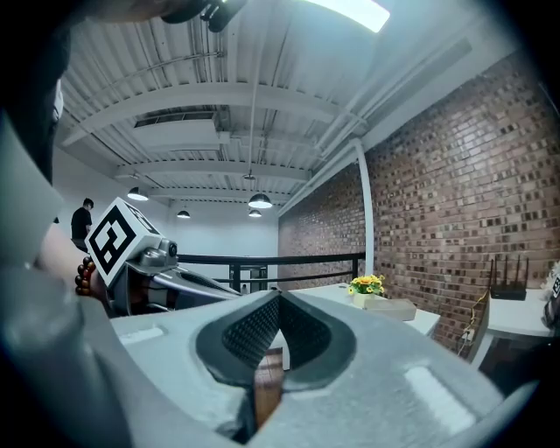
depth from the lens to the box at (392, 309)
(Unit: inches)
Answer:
~16.8 in
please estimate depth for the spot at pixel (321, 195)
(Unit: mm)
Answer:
~2728 mm
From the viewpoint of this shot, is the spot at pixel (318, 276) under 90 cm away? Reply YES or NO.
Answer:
NO
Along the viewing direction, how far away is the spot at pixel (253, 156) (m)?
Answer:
~2.653 m
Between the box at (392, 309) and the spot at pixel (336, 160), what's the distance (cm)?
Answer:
~218.4 cm
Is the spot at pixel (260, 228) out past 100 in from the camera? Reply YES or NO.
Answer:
YES
